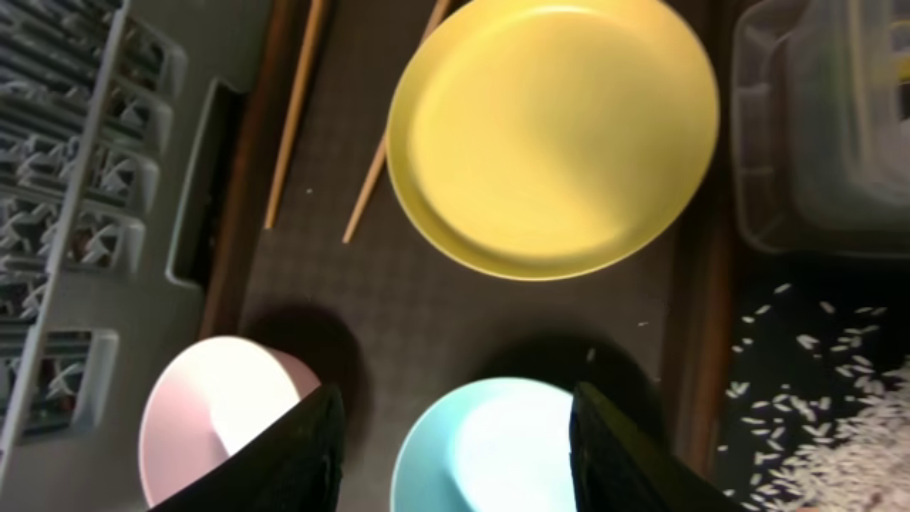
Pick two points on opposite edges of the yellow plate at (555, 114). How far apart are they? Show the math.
Actual span: about 18.2 cm
Opposite edges: (388, 140), (714, 140)
Span in the image = 714 - 388 = 326 px
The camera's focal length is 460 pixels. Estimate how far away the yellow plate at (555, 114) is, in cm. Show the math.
Distance from the camera = focal length * actual span / span in the image = 460 * 18.2 / 326 = 25.7 cm
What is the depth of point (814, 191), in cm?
22.9
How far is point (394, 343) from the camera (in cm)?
28.7
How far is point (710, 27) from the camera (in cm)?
25.9
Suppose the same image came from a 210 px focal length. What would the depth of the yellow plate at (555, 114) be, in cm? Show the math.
Distance from the camera = focal length * actual span / span in the image = 210 * 18.2 / 326 = 11.7 cm
